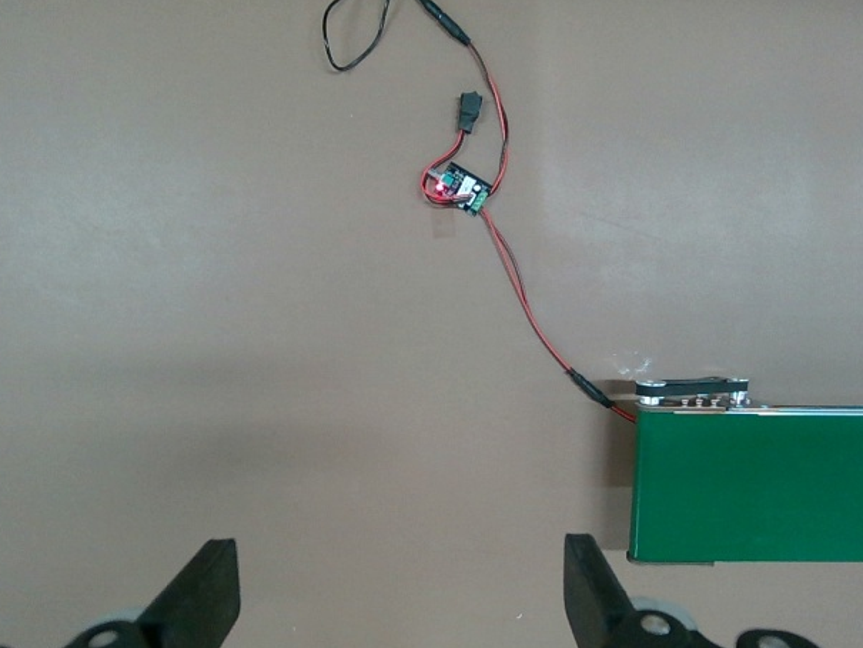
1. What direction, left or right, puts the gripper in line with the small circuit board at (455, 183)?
The small circuit board at (455, 183)? right.
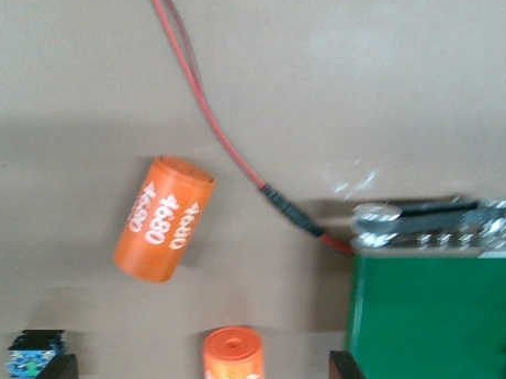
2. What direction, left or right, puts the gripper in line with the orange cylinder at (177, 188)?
The orange cylinder at (177, 188)? left.
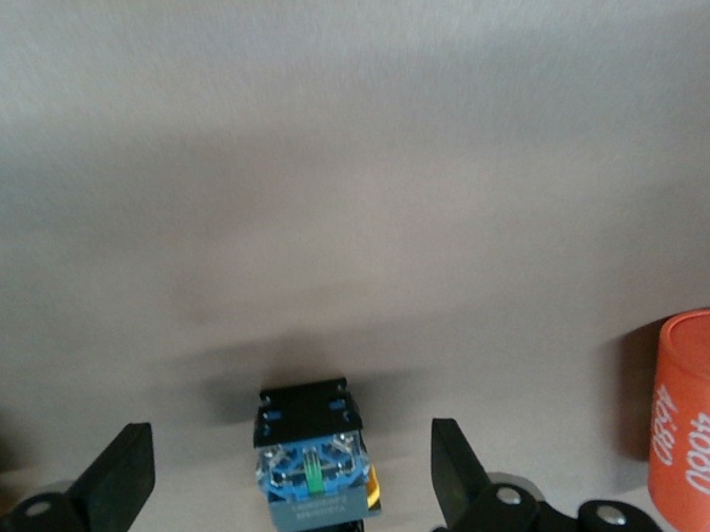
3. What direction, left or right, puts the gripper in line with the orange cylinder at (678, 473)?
The orange cylinder at (678, 473)? right.
